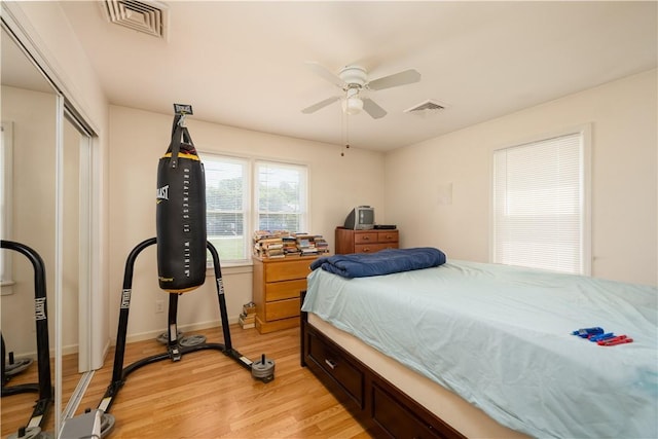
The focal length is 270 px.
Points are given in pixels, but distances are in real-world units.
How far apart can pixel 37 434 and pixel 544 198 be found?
4.19 m

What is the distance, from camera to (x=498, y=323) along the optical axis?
1.06 metres

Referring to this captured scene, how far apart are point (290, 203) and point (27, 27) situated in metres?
2.91

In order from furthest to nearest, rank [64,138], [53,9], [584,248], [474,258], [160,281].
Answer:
[474,258] > [584,248] > [160,281] > [64,138] > [53,9]

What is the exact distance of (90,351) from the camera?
2.23m

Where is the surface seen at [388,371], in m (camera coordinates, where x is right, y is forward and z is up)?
(0.32, 1.46, -0.83)

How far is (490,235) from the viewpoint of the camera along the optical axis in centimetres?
316

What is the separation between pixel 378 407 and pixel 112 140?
3424 mm

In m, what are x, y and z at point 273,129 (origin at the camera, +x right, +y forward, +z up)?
(-0.72, 3.49, 1.18)

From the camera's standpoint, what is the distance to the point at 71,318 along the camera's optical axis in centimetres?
192

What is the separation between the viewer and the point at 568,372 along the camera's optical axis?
814 millimetres

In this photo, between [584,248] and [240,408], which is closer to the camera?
[240,408]

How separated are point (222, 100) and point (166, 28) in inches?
39.7

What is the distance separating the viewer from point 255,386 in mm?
2059

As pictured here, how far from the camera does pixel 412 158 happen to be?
420 cm

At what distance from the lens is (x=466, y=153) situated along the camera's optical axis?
3.45 meters

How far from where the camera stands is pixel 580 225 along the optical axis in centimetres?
250

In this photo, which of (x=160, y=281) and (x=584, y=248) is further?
(x=584, y=248)

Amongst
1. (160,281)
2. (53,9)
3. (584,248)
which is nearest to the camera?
(53,9)

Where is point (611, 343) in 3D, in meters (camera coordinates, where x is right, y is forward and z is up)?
(0.93, 0.88, -0.41)

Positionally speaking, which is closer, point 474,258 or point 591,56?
point 591,56

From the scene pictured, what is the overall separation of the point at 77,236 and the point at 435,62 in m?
3.10

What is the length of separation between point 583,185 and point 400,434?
2678mm
